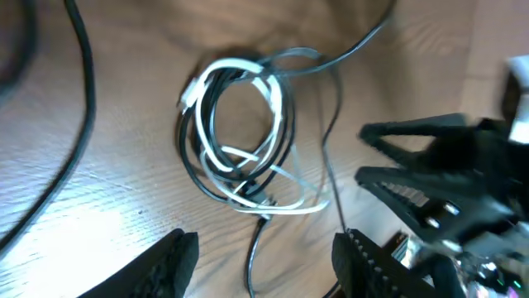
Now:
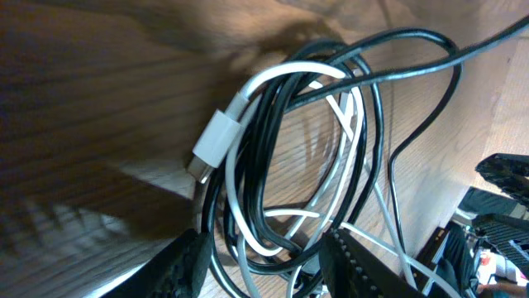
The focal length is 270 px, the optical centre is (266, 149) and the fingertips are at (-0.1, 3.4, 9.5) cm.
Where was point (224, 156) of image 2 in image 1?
[194, 102]
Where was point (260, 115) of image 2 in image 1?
[213, 84]
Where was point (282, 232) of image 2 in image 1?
[234, 166]
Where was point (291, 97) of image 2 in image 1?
[230, 78]
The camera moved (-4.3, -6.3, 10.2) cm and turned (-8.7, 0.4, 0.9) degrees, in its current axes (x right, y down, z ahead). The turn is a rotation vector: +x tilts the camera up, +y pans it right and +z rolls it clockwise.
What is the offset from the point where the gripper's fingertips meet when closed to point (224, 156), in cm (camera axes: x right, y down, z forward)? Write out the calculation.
In image 1: (194, 102)
Lens distortion: small
Corrected for the turn = (194, 102) rotated by (8.7, -0.4, -0.9) degrees = (188, 59)
Shift in y = 59 - 156 = -97 px
Pixels from centre = 59 - 149 = -90 px
Depth = (focal length * move down - pixels from centre * move ahead) / shift = (270 * (-6.3) - (-90) * 10.2) / (-97) = (-1701 - (-918)) / (-97) = -783 / (-97) = 8.1 cm
Right of the camera = (x - centre x) * depth / focal length = (224 - 266) * 8.1 / 270 = -1.3 cm
Down from the camera = (y - centre y) * depth / focal length = (156 - 149) * 8.1 / 270 = 0.2 cm
Offset = (right, down, depth) - fingertips = (-1.3, 0.2, 8.1) - (-0.1, 3.4, 9.5) = (-1.2, -3.2, -1.4) cm
If I closed now, would that point be between the fingertips? no
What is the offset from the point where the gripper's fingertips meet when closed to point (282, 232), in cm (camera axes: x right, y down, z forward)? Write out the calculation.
In image 1: (234, 166)
Lens distortion: small
Corrected for the turn = (234, 166) rotated by (8.7, -0.4, -0.9) degrees = (232, 125)
Shift in y = 125 - 232 = -107 px
Pixels from centre = 125 - 149 = -24 px
Depth = (focal length * move down - pixels from centre * move ahead) / shift = (270 * (-6.3) - (-24) * 10.2) / (-107) = (-1701 - (-244.8)) / (-107) = -1456.2 / (-107) = 13.6 cm
Right of the camera = (x - centre x) * depth / focal length = (282 - 266) * 13.6 / 270 = 0.8 cm
Down from the camera = (y - centre y) * depth / focal length = (232 - 149) * 13.6 / 270 = 4.2 cm
Offset = (right, down, depth) - fingertips = (0.8, 4.2, 13.6) - (-0.1, 3.4, 9.5) = (0.9, 0.8, 4.1) cm
If I closed now, would that point be between the fingertips? no
